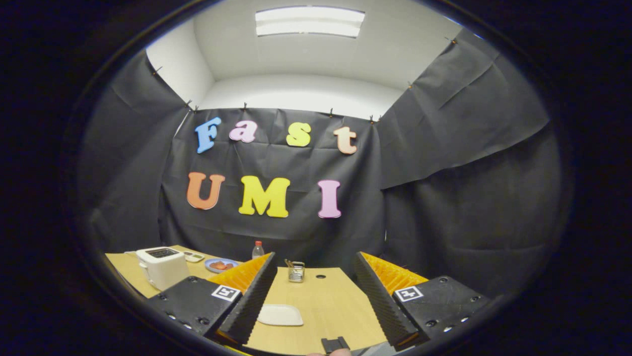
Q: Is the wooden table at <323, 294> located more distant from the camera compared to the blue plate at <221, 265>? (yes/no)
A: No.
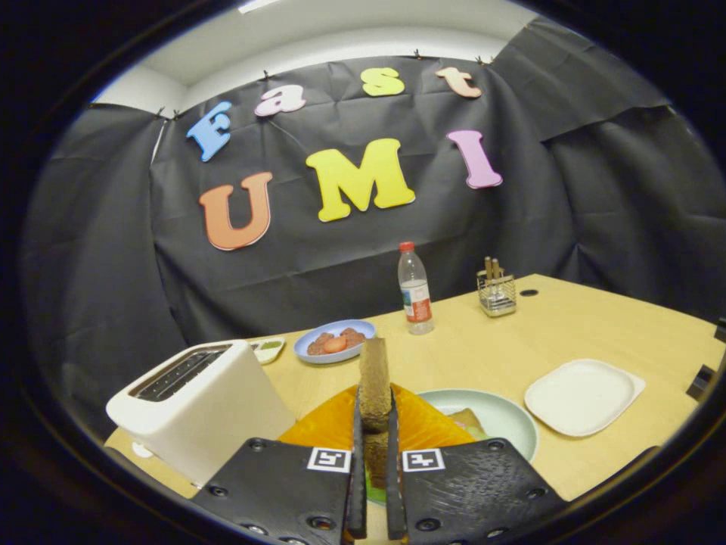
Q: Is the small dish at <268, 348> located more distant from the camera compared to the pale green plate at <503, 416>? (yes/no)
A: Yes.
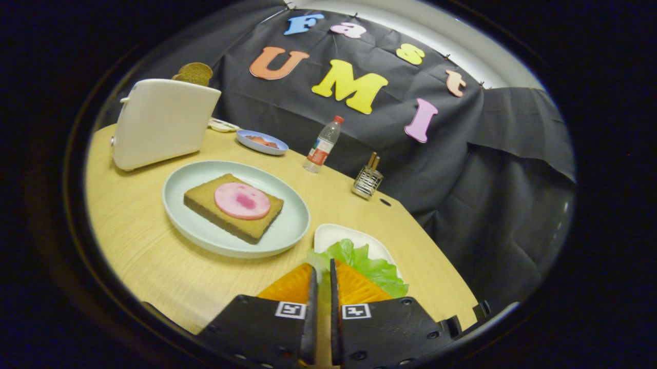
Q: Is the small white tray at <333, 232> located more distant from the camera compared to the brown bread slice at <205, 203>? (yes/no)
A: Yes.
